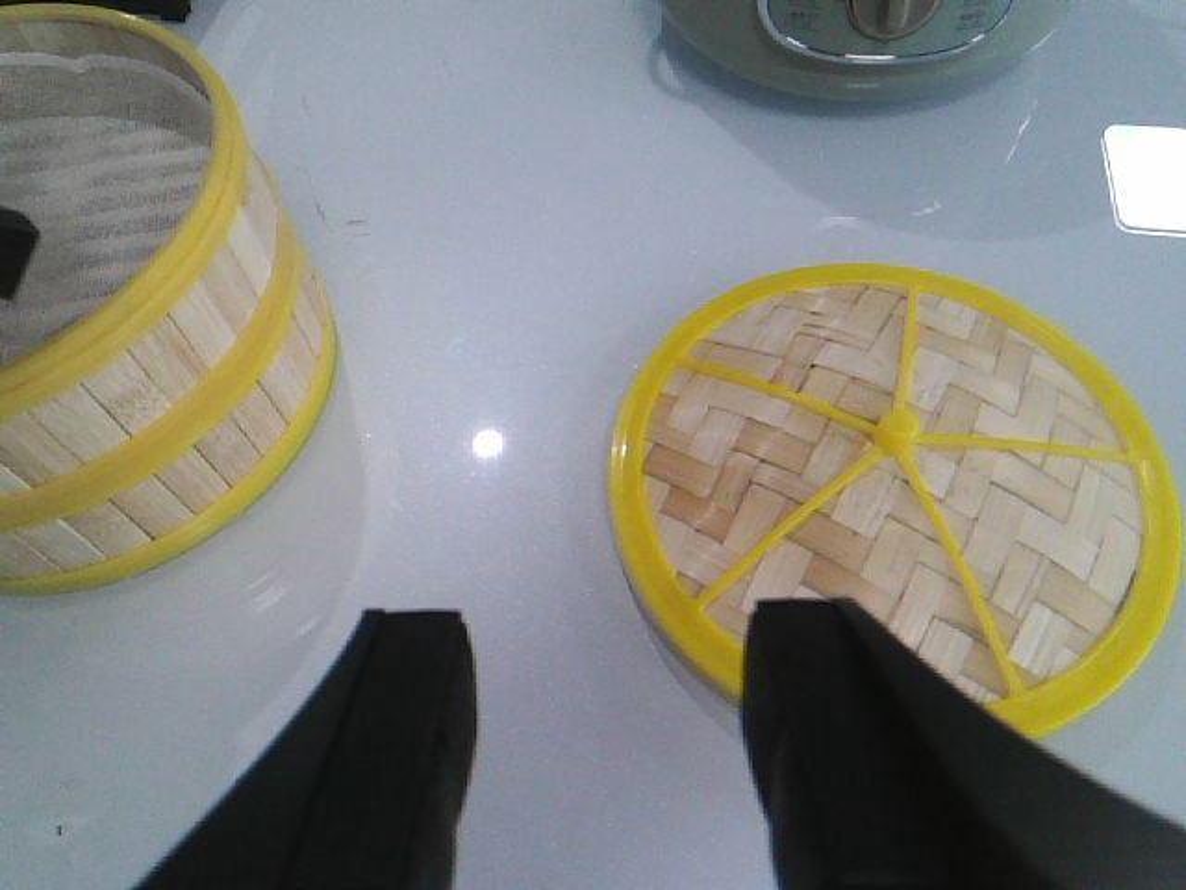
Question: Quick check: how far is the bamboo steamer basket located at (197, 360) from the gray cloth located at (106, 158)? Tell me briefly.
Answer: Straight line: 11.8 centimeters.

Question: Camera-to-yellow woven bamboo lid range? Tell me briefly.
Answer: 35.1 centimeters, roughly.

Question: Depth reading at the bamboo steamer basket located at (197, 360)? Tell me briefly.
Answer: It's 34.1 centimeters away.

